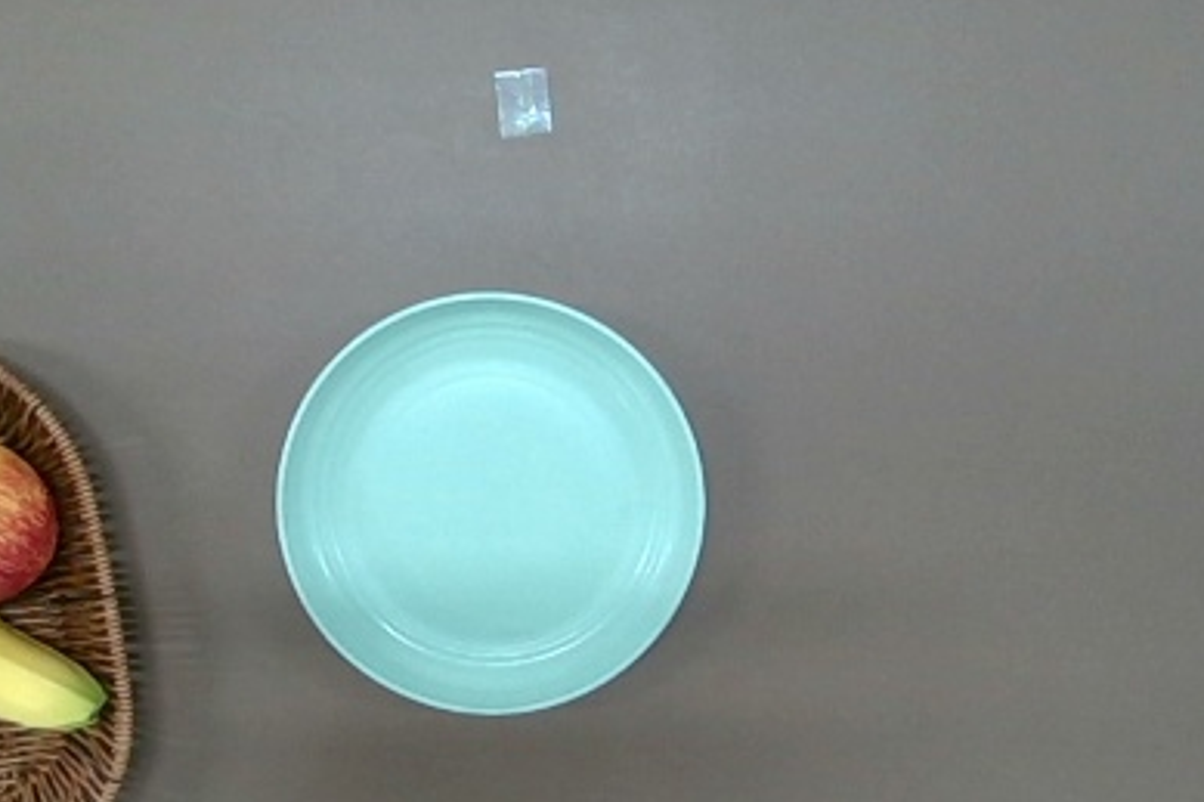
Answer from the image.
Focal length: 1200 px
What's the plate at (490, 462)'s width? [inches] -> roughly 7.8 in
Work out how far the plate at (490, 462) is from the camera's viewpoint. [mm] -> It's 571 mm away.
